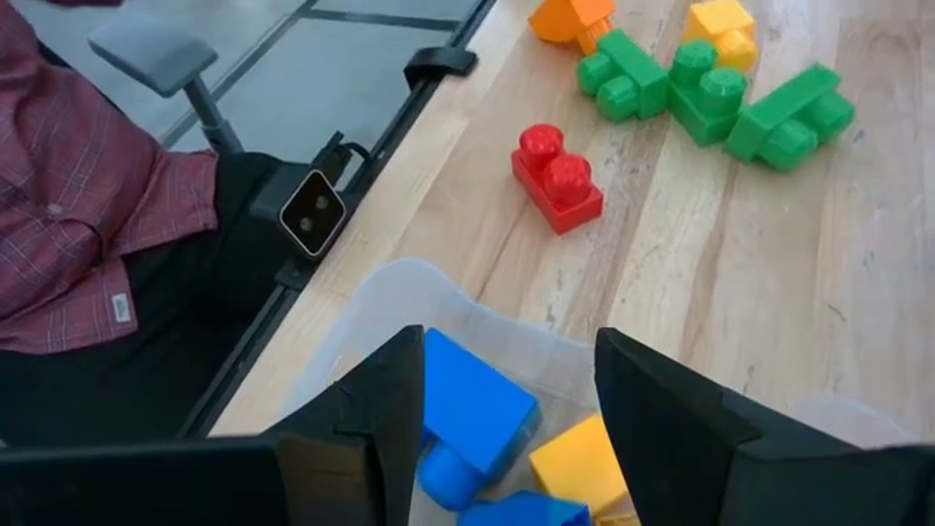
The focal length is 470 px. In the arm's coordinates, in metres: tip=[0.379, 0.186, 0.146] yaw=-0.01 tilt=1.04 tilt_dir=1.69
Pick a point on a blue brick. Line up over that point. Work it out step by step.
Blue brick: pixel (528, 506)
Spot straight below the gripper: (547, 465)
Gap right in the image ≈ -0.009 m
Gap up in the image ≈ -0.015 m
Image right, in the arm's axes = (cos(yaw), sin(yaw)) = (cos(-0.01), sin(-0.01)) = (1.000, -0.010)
Image up, in the arm's axes = (-sin(yaw), cos(yaw)) = (0.010, 1.000)
Move = gap right * image right + gap up * image up = -0.009 * (1.000, -0.010) + (-0.015) * (0.010, 1.000) = (-0.009, -0.015) m
New position = tip + move = (0.379, 0.186) + (-0.009, -0.015) = (0.370, 0.171) m
Length of the move = sqrt((-0.009)^2 + (-0.015)^2) = 0.017 m
Lined up already (within 0.02 m)? 0.017 < 0.02, so yes
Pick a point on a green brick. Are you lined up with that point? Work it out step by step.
Green brick: pixel (621, 75)
Spot straight below the gripper: (547, 465)
Gap right in the image ≈ 0.075 m
Gap up in the image ≈ 0.245 m
Image right, in the arm's axes = (cos(yaw), sin(yaw)) = (cos(-0.01), sin(-0.01)) = (1.000, -0.010)
Image up, in the arm's axes = (-sin(yaw), cos(yaw)) = (0.010, 1.000)
Move = gap right * image right + gap up * image up = 0.075 * (1.000, -0.010) + 0.245 * (0.010, 1.000) = (0.077, 0.244) m
New position = tip + move = (0.379, 0.186) + (0.077, 0.244) = (0.456, 0.430) m
Length of the move = sqrt(0.077^2 + 0.244^2) = 0.256 m
Lined up (within 0.02 m)? 0.256 >= 0.02, so no
